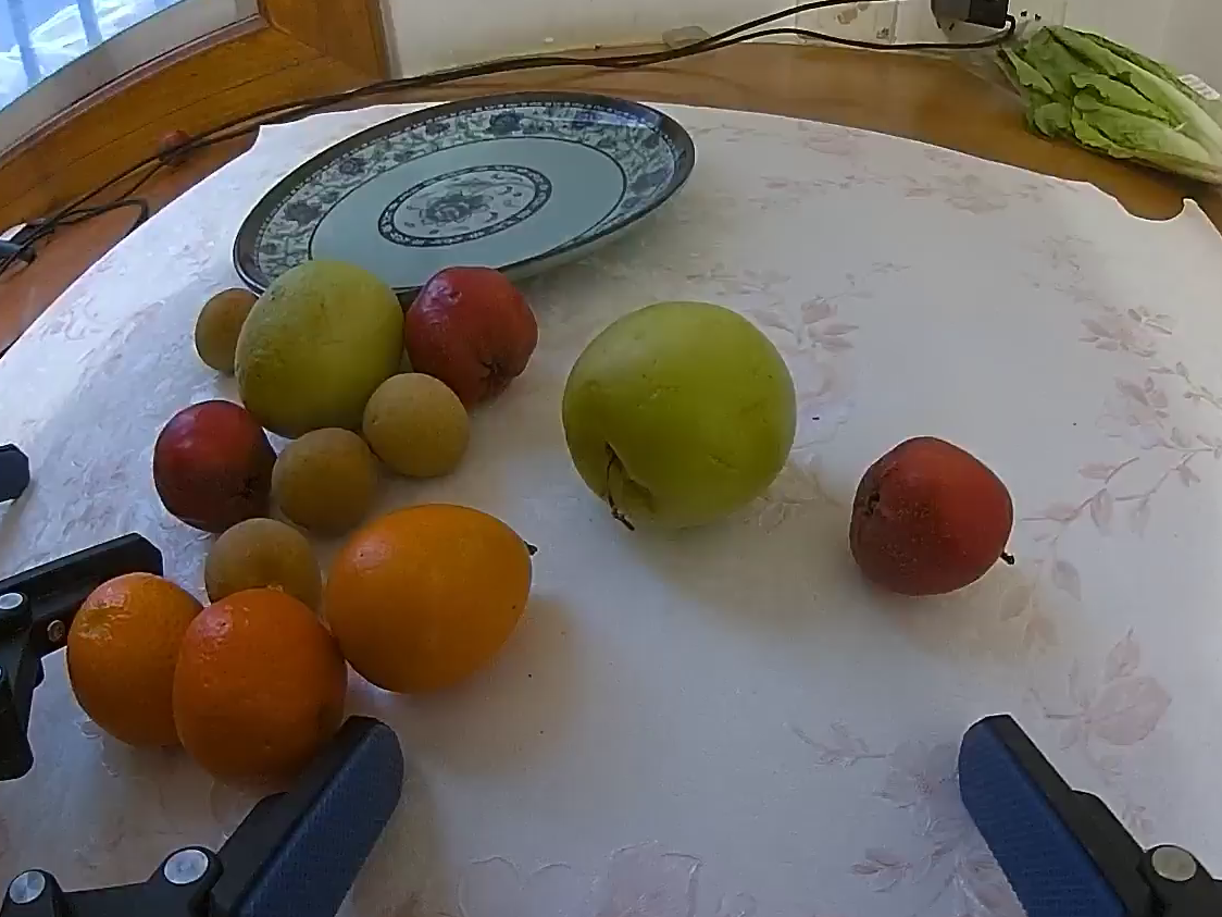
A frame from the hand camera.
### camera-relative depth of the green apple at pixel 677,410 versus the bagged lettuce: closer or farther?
Closer.

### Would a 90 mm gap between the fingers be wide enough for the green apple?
Yes.

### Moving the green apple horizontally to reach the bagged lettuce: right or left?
Right.

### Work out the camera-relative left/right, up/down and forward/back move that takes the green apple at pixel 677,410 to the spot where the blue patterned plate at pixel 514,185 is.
Left by 67 mm, up by 116 mm and forward by 120 mm.

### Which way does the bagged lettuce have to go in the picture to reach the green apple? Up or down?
Down.

